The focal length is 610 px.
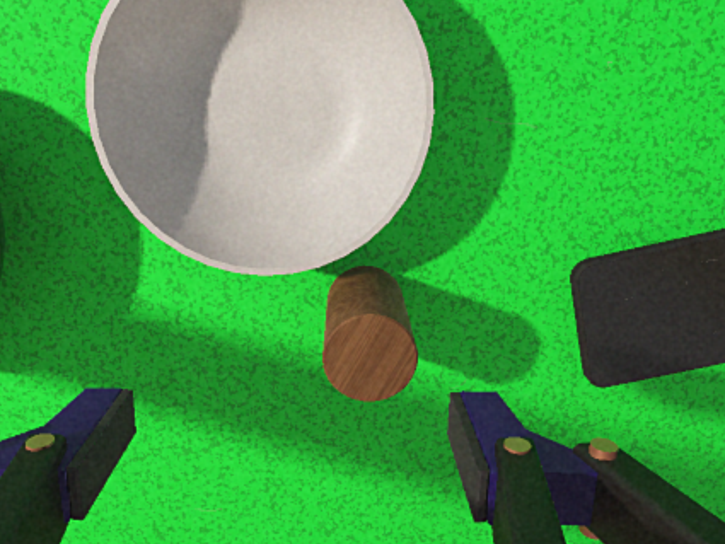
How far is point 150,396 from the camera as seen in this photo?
321 mm

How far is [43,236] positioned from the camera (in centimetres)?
29.3

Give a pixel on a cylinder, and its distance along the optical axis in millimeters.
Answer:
(367, 335), 241 millimeters

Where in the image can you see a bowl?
[260, 96]

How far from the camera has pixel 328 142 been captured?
0.916 ft

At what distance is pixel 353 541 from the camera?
35.1 centimetres

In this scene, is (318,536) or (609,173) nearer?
(609,173)

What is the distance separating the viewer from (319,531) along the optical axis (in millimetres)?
349

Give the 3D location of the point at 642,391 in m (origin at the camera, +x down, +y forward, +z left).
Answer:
(0.063, 0.327, -0.147)

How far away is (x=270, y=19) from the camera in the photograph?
0.860ft

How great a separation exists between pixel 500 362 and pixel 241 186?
0.523 ft

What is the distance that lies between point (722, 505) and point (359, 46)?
1.043ft

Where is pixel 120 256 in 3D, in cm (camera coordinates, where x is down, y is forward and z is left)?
(-0.8, 29.7, 11.9)

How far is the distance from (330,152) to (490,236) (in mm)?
88

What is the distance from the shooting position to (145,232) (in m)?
0.29

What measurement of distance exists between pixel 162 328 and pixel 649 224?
0.810 feet

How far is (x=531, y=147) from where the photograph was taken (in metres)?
0.29
